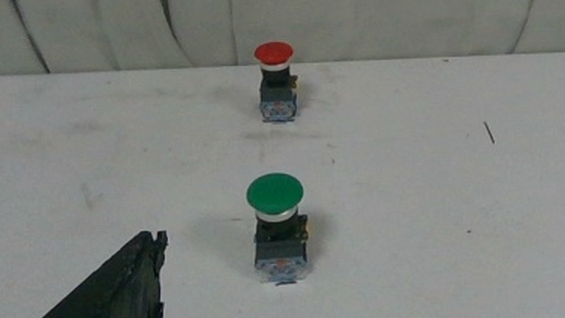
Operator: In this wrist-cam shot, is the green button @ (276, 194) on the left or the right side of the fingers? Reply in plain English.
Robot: The side of the gripper that the green button @ (276, 194) is on is the left.
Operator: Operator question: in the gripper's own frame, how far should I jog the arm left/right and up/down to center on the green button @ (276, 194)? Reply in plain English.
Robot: The alignment correction needed for the green button @ (276, 194) in gripper coordinates is 4.6 centimeters to the left and 18.2 centimeters down.
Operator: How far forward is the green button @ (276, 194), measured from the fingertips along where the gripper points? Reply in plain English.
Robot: Projected onto the approach axis, the distance from the fingertips to the green button @ (276, 194) comes to 23.5 centimeters.
